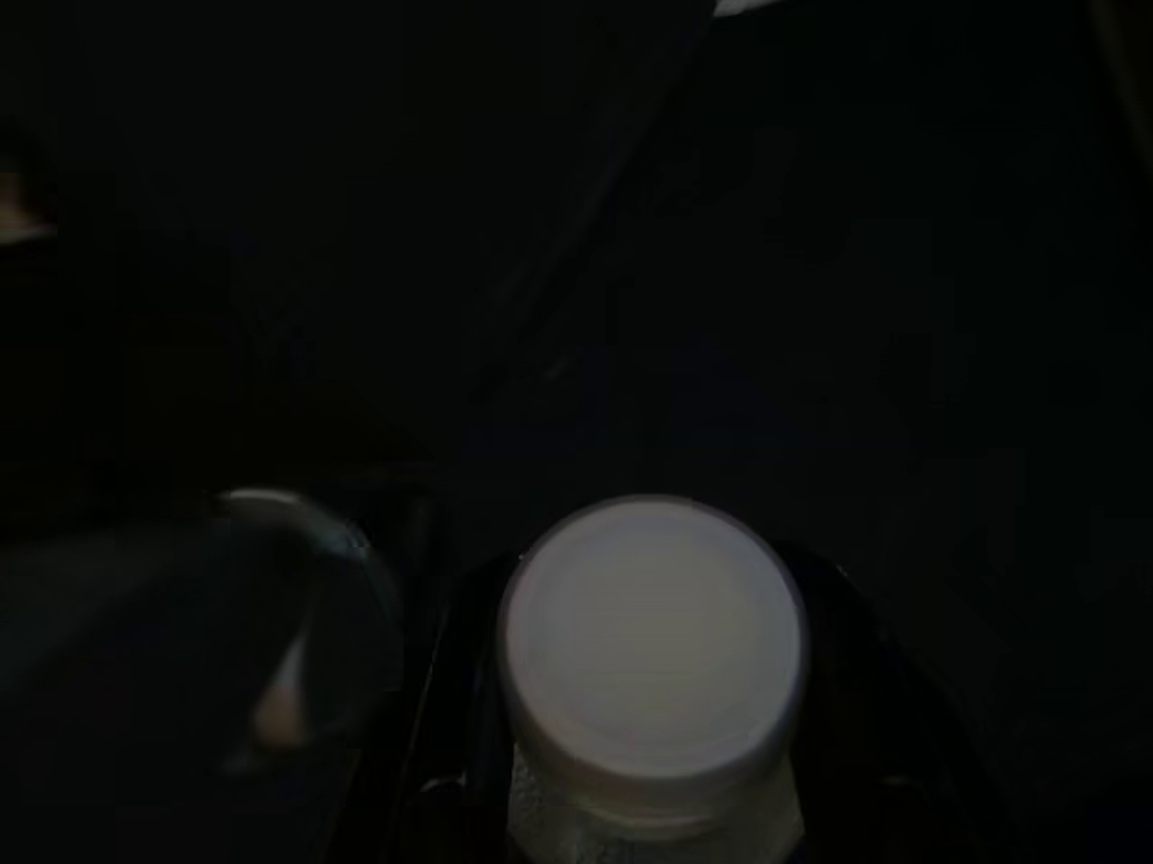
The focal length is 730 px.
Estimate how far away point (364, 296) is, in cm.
62.0
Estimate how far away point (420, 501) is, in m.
0.62
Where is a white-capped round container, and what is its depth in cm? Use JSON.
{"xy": [654, 638], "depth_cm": 7.2}
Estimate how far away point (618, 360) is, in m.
0.65
